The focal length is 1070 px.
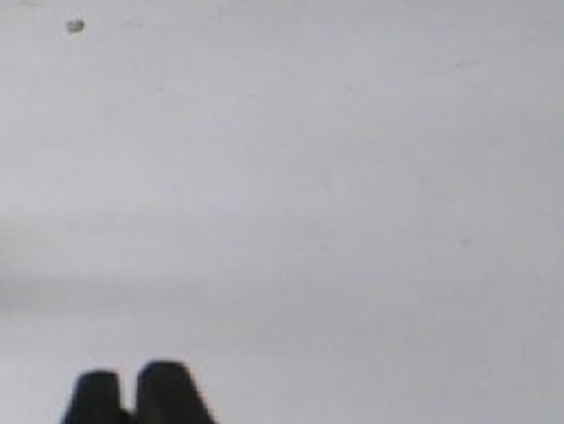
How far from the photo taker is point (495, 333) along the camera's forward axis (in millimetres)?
397

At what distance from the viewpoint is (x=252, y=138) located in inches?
17.77

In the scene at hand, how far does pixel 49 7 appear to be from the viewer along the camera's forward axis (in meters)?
0.49

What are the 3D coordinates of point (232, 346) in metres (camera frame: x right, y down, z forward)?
(-0.017, 0.047, 0.378)

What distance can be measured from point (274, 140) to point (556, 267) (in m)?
0.12

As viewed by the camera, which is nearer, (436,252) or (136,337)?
(136,337)

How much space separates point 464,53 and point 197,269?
181 millimetres

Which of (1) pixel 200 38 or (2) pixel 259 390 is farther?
(1) pixel 200 38

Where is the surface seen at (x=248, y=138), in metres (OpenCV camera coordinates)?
(-0.014, -0.031, 0.451)

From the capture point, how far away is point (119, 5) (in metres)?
0.50

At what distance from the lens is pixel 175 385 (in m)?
0.11

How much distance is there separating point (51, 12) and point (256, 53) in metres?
0.10

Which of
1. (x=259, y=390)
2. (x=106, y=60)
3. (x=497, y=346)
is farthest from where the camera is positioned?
(x=106, y=60)

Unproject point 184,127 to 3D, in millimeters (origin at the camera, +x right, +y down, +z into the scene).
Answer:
(-41, -35, 451)

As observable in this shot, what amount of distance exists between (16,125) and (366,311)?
0.16 m

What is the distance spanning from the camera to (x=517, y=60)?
50.6 centimetres

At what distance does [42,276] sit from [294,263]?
0.09 m

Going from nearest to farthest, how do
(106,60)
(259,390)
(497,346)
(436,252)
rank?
(259,390)
(497,346)
(436,252)
(106,60)

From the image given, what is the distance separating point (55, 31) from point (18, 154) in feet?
0.27

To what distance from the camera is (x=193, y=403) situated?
4.04 inches

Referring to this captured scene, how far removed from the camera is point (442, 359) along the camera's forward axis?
1.267 feet

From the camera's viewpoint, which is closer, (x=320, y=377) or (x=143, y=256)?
(x=320, y=377)

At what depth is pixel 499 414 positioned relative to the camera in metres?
0.37
